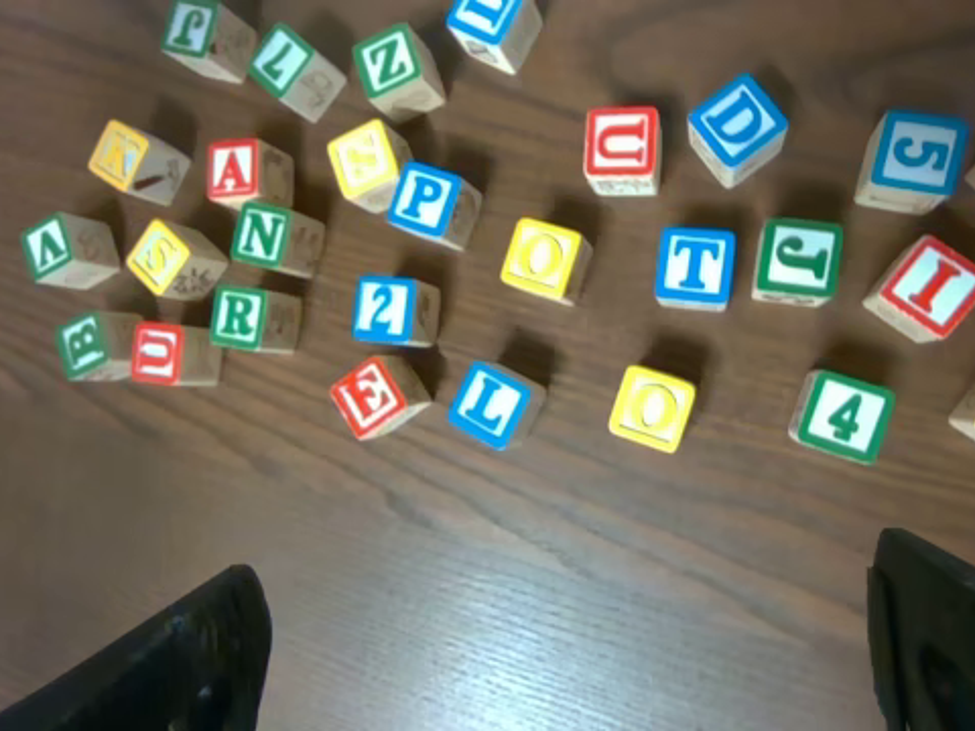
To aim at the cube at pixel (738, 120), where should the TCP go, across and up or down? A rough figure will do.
77 mm right / 49 mm up.
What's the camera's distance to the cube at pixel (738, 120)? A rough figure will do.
270 mm.
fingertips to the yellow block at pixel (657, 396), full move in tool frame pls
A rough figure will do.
44 mm right / 56 mm down / 172 mm forward.
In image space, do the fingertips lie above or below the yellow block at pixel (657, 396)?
Below.
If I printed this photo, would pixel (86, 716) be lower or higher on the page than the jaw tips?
Lower.
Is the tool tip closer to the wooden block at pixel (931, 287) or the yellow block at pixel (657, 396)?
The yellow block.
